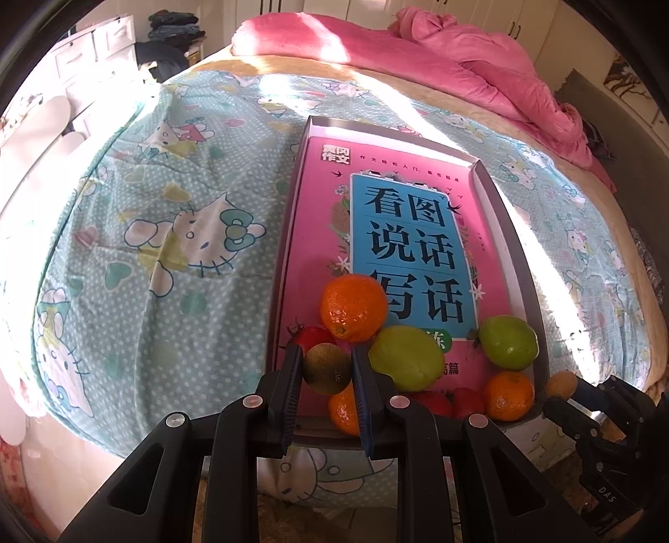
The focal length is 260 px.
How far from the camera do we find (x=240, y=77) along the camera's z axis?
35.9 cm

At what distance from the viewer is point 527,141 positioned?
19.80 inches

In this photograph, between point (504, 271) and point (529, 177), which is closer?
point (504, 271)

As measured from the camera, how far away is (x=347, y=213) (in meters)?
0.22

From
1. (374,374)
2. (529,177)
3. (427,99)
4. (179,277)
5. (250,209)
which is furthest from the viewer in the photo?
(427,99)

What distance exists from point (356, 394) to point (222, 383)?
94mm

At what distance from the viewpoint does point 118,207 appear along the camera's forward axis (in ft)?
0.62

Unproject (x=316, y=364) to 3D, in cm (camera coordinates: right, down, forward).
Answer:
(-0.6, 3.5, 11.3)

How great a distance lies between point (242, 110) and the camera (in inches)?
10.67

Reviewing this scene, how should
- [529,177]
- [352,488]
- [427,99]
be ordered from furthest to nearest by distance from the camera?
[427,99], [529,177], [352,488]

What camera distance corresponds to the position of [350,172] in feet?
0.81

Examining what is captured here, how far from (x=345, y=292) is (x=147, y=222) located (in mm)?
187

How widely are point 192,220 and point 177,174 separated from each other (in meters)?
0.07

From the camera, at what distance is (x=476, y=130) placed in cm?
40.6

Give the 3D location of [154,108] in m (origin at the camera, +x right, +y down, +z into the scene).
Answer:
(-0.267, -0.272, 0.254)

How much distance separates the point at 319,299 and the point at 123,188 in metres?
0.24

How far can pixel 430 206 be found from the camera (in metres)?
0.25

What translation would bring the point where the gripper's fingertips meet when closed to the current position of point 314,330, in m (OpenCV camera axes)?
(-0.008, -0.009, 0.017)

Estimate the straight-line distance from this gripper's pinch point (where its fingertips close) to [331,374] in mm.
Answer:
20

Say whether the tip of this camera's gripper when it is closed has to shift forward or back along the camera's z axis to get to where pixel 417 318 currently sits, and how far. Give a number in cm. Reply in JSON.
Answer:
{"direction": "forward", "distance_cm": 5.7}

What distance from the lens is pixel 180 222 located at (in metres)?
0.20

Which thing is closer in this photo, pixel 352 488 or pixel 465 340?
pixel 352 488

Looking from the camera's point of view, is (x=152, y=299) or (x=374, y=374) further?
(x=152, y=299)

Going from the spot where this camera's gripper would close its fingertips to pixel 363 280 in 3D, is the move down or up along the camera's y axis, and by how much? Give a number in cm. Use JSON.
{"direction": "up", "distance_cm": 3.8}

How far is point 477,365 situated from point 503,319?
0.142ft

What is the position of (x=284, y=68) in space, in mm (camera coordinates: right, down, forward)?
(-100, -485, 415)

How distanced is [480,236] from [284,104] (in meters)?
0.33
